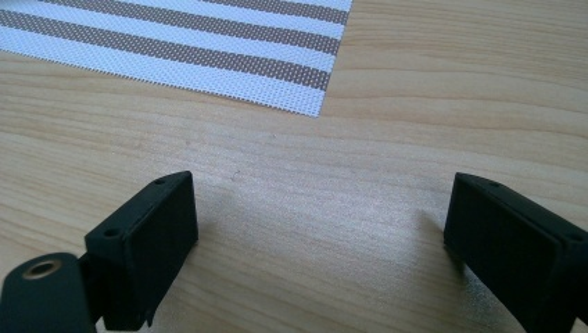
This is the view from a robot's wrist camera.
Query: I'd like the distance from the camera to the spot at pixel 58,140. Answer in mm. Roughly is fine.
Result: I'd say 120 mm.
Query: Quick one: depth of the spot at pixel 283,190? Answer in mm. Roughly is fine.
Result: Around 109 mm.
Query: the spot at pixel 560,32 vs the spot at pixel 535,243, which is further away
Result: The spot at pixel 560,32, I'd say.
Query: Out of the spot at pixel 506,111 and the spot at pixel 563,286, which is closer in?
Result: The spot at pixel 563,286, by the look of it.
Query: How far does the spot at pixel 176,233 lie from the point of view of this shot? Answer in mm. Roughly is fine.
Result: I'd estimate 76 mm.
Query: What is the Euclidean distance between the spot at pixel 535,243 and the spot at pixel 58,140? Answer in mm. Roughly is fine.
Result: I get 157 mm.
